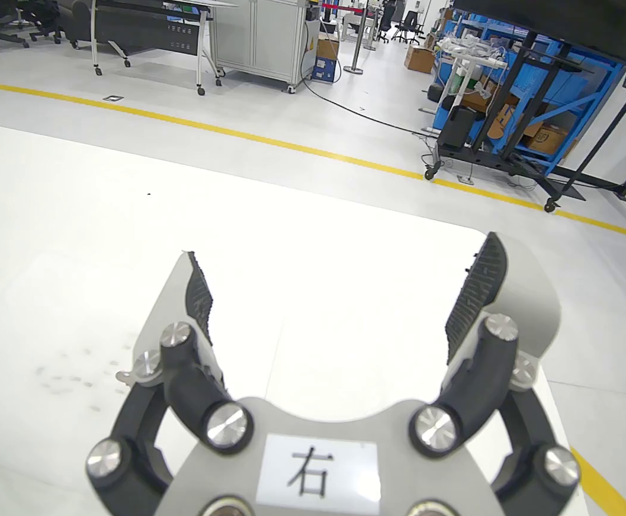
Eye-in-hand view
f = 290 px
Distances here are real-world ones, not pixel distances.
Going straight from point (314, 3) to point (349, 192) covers 8.5 feet.
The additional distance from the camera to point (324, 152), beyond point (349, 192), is 1.0 feet.
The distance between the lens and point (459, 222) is 6.0 feet.
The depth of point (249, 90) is 9.3 feet.
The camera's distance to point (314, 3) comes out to 9.4 feet.
